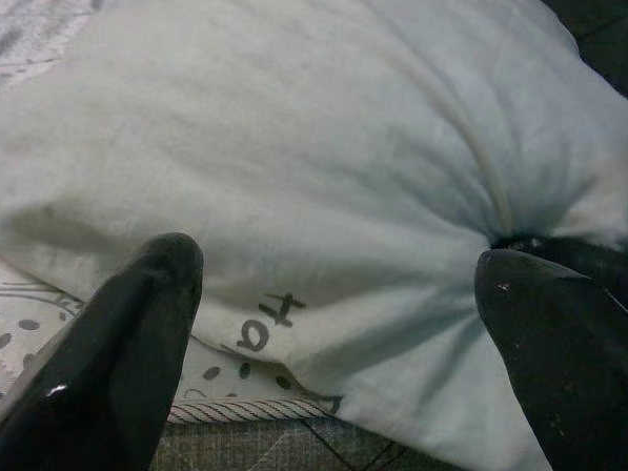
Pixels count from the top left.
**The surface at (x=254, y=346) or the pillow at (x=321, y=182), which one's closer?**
pillow at (x=321, y=182)

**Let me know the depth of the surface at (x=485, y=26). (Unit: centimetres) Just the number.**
20.7

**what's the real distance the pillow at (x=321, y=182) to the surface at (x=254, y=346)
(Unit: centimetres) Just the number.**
8.3

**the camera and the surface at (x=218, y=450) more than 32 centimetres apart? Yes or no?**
No

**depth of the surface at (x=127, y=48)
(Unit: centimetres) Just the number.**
19.1

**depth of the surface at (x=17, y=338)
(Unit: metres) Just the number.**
0.197

